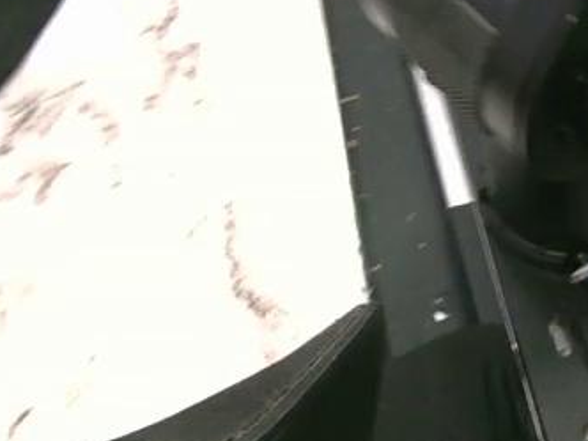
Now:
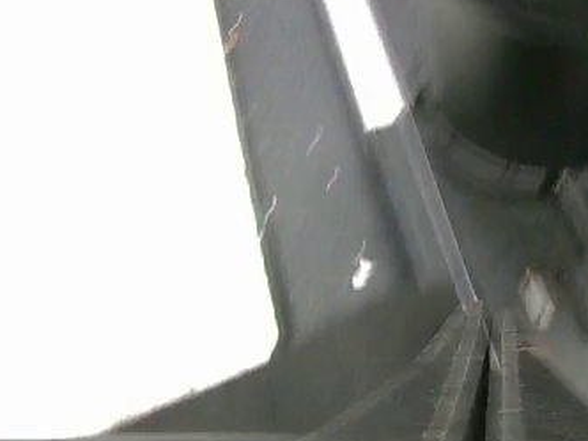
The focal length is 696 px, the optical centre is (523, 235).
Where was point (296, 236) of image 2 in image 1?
[394, 283]
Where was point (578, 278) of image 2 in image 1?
[585, 329]
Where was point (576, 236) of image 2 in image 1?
out of view
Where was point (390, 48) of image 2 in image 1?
[467, 147]
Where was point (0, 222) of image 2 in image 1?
[203, 266]
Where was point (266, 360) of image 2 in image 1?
hidden
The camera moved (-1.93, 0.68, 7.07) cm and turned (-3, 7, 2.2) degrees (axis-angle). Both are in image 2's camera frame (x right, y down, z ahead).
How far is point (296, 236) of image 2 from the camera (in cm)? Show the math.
Same point in image 1: (394, 283)
Lens distortion: small
Without the rotation = (394, 283) rotated by (3, -7, -2.2) degrees = (305, 254)
Parallax in y = 254 - 236 = 18 px
Pixels from centre = 254 - 235 = 19 px
Depth = (focal length · move down - pixels from centre · move ahead) / parallax = (696 · 0.68 - 19 · 7.07) / 18 = (473.28 - 134.33) / 18 = 338.95 / 18 = 18.8 cm
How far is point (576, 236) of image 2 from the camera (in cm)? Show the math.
Same point in image 1: out of view, so can't triangulate
Depth ≈ 18.1 cm
